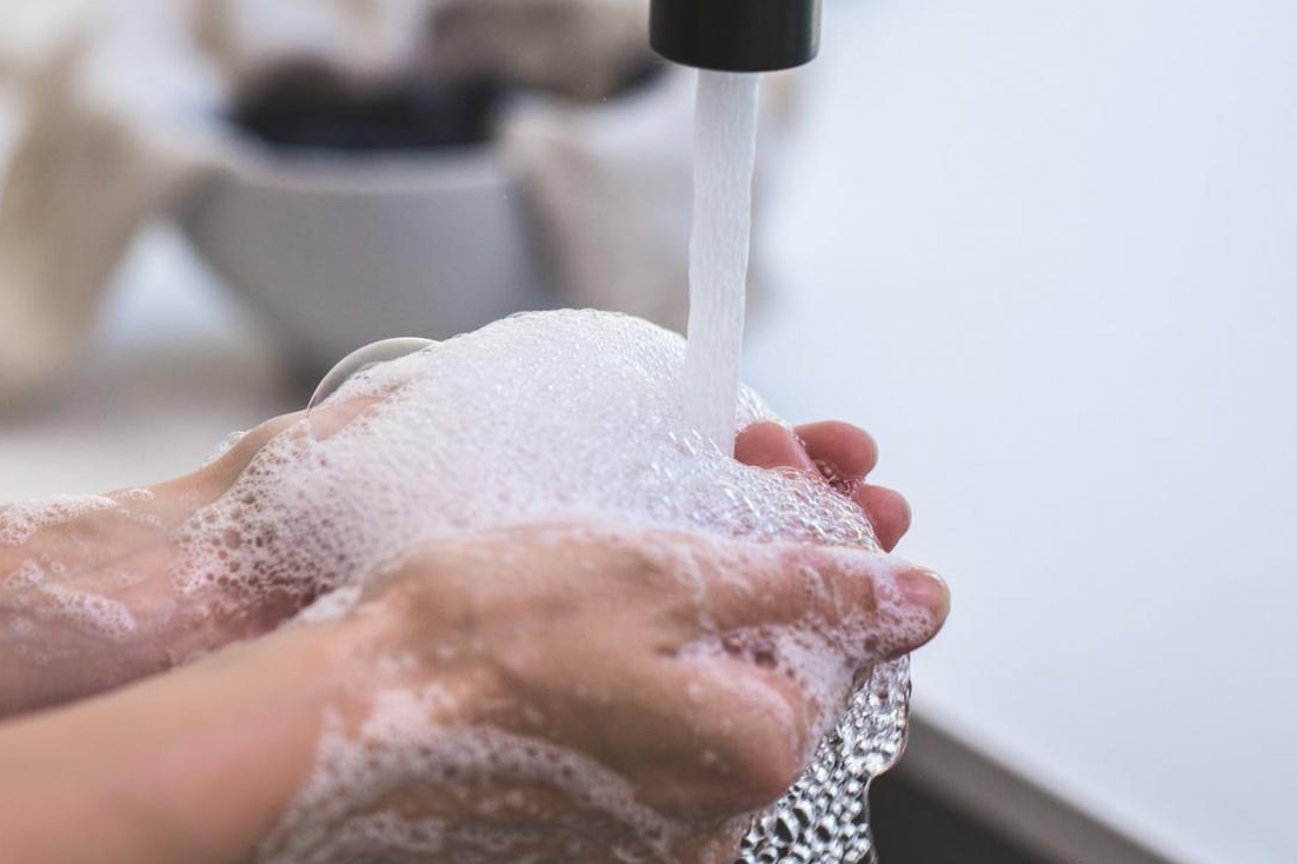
**Question:** Depth reading at the point at (1174, 761) in cm? Number only.
**Answer:** 97.6

**Question:** Is the point at (1179, 664) or the point at (1109, 195) the nearer one?
**Answer:** point at (1179, 664)

**Question:** Estimate the distance from the camera to the white bowl. (in cm) Number only.
**Answer:** 106.7

**Question:** Find out if the point at (1036, 432) is farther than 50 centimeters from the camera
**Answer:** Yes

